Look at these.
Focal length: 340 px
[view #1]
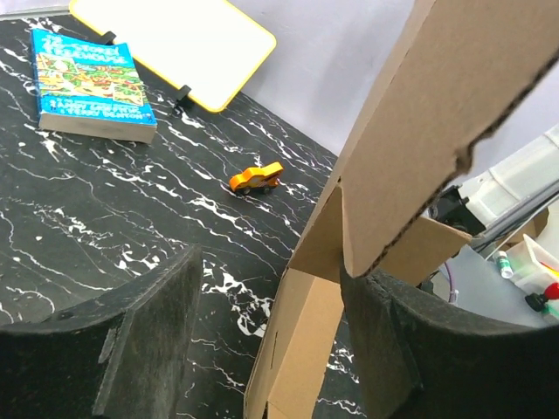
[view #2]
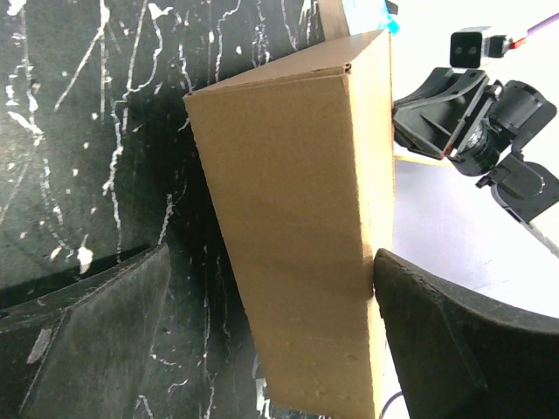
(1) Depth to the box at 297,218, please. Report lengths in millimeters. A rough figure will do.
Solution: 128mm.
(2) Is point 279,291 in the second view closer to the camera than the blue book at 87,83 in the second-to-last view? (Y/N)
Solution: Y.
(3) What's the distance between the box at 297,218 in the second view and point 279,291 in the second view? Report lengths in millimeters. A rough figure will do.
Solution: 40mm.
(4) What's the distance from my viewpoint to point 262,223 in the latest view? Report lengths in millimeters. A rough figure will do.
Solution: 135mm.
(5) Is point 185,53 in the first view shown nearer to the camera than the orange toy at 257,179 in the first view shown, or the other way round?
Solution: The orange toy at 257,179 in the first view shown.
